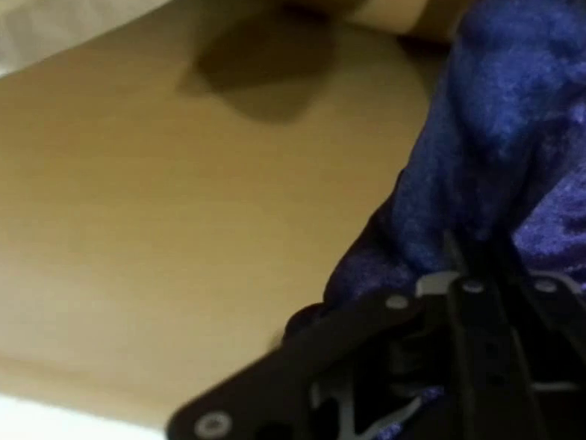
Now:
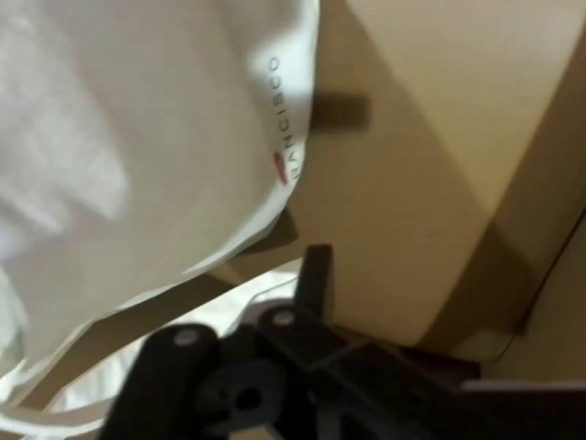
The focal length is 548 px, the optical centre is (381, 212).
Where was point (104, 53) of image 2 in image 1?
out of view
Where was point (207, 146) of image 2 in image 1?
out of view
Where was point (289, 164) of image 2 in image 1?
out of view
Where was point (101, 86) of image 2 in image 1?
out of view
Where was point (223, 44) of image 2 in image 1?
out of view
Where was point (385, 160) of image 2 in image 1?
out of view
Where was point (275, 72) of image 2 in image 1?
out of view
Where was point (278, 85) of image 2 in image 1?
out of view
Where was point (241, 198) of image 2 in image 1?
out of view
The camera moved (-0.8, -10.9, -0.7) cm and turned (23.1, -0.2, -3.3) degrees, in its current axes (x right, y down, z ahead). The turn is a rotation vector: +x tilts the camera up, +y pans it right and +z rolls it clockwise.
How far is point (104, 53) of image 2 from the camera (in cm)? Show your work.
Same point in image 1: out of view, so can't triangulate
Depth by eye ≈ 25.7 cm
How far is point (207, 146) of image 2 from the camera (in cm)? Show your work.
Same point in image 1: out of view, so can't triangulate
Depth by eye ≈ 31.9 cm
